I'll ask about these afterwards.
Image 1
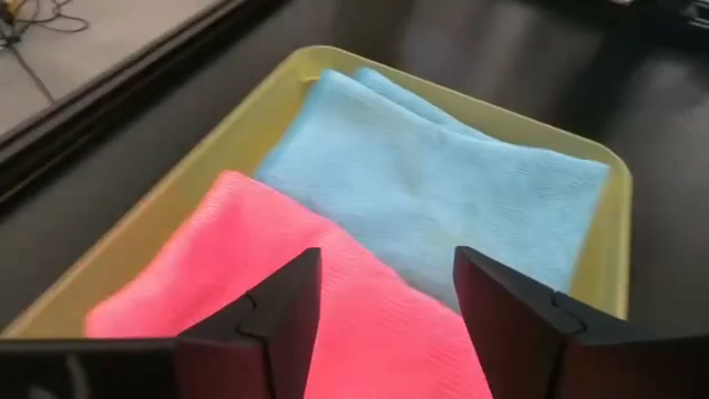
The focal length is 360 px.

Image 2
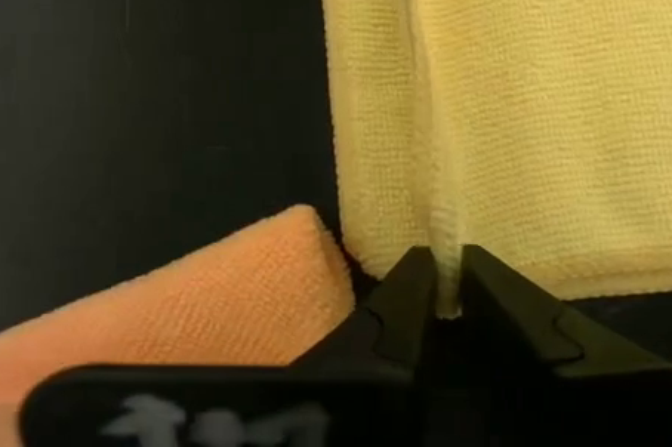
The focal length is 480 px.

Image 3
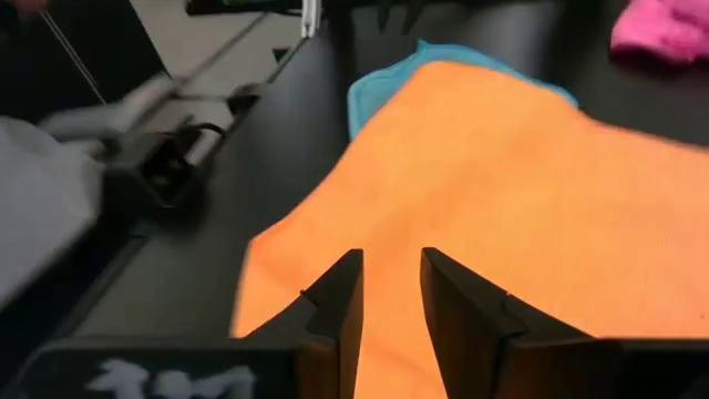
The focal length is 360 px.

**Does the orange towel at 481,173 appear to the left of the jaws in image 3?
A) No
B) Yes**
A

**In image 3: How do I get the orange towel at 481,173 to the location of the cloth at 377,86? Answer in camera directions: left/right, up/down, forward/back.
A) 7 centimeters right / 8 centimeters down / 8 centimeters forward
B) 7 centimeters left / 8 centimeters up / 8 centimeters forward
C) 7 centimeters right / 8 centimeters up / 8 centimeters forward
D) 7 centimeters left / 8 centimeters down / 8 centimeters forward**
B

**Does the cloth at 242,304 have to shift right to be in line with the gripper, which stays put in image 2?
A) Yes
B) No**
A

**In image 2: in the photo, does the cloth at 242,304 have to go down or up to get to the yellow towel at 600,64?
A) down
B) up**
B

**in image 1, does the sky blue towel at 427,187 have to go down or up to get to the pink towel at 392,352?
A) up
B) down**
B

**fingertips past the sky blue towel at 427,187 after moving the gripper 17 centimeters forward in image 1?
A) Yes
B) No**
A

